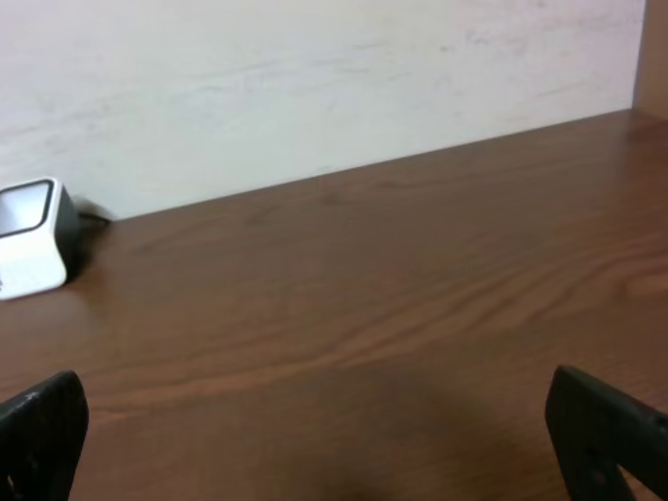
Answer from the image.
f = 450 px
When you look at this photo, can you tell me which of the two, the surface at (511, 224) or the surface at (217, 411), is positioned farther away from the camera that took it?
The surface at (511, 224).

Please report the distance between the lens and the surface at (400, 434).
0.264 m.

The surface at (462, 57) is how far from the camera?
0.556 m.

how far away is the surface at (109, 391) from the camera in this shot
0.325 m.

